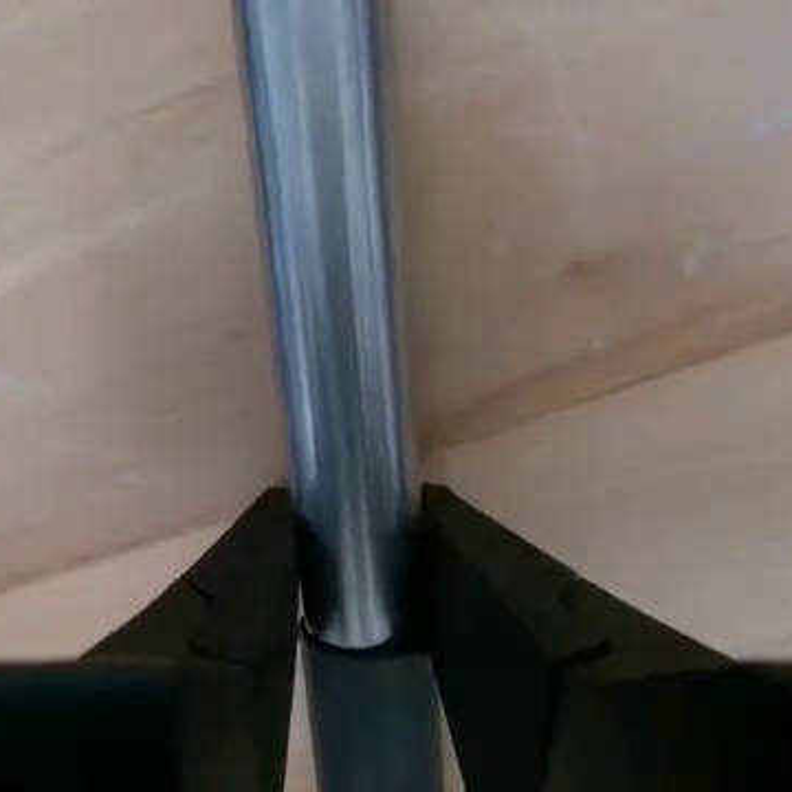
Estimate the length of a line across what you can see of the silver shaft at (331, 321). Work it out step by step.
Actual span ≈ 1.5 cm
Edge pixels: (276, 326), (396, 317)
Span in pixels = √((396 - 276)² + (326 - 317)²) = 120 px
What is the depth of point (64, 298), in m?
0.099
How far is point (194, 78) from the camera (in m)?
0.086
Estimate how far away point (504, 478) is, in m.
0.099
